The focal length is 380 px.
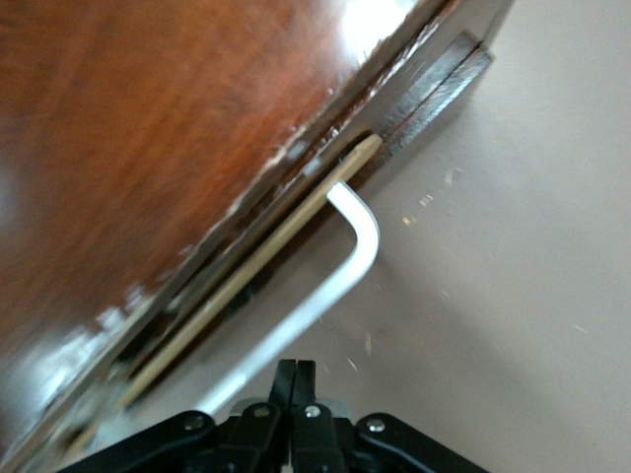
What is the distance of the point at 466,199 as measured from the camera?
0.272 metres

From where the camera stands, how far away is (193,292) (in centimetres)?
11.6

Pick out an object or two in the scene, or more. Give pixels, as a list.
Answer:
- white loop handle (339, 272)

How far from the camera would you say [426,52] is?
0.095m

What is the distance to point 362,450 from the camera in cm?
10.6

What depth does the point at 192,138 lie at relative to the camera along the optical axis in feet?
0.297

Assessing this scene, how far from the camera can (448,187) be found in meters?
0.274

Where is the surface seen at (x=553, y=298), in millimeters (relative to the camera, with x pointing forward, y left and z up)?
(266, -165, -40)

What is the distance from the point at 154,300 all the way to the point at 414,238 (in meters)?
0.217

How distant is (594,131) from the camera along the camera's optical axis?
0.810 feet

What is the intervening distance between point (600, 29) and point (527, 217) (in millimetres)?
124

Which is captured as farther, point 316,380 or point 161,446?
point 316,380

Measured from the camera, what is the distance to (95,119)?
97 millimetres

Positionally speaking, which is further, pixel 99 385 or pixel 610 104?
pixel 610 104

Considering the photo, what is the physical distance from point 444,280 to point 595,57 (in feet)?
0.568

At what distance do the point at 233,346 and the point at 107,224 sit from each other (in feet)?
0.838

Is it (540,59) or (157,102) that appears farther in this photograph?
(540,59)

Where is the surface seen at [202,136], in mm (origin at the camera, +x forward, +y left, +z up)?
(90, 27, 25)
